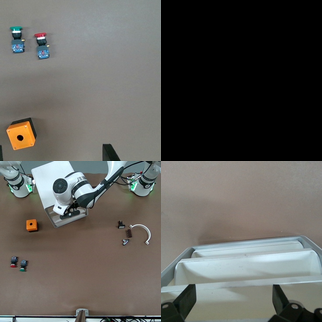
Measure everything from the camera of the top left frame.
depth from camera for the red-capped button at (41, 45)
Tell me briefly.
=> 53.6 centimeters, roughly.
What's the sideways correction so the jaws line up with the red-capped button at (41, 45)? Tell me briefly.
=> Best guess: 5.7 centimeters to the left.
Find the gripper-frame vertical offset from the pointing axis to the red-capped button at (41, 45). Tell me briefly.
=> Should be 14.2 centimeters up.
